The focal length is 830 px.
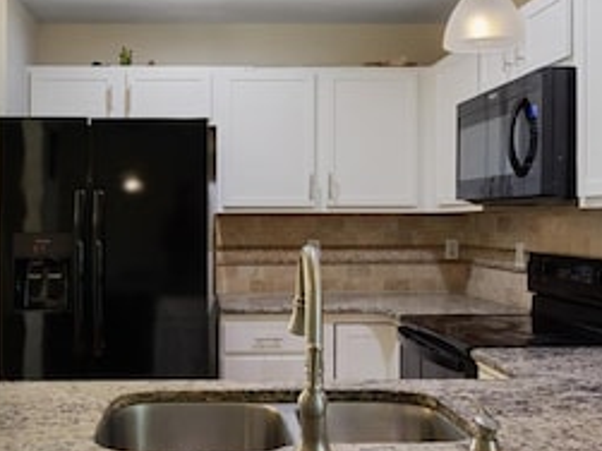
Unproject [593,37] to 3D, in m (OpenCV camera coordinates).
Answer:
(0.87, -0.56, 2.69)

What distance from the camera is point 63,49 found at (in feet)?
15.3

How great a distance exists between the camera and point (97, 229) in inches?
143

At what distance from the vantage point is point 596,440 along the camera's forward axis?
1.47 meters

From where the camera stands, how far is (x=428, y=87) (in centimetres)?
446

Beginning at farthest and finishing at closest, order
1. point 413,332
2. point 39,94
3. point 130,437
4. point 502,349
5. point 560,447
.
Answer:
1. point 39,94
2. point 413,332
3. point 502,349
4. point 130,437
5. point 560,447

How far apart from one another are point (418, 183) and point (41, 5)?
7.18 ft

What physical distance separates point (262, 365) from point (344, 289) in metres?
1.01

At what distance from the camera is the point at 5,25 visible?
3.95 m

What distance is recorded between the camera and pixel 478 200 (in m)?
3.50

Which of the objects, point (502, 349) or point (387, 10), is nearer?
point (502, 349)

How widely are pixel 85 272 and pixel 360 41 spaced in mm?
2220

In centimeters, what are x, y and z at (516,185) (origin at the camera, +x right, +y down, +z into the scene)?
(75, -13, 307)

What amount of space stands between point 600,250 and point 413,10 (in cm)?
190

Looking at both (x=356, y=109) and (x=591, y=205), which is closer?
(x=591, y=205)

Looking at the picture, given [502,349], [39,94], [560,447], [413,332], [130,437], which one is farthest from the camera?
[39,94]

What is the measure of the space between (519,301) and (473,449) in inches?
113

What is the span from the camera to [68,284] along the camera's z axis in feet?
11.8

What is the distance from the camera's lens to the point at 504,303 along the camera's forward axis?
4.28m

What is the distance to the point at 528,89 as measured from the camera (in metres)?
3.01

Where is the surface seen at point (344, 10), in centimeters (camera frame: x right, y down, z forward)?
(21, -114, 463)

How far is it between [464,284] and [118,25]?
244cm

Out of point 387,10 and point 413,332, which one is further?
point 387,10
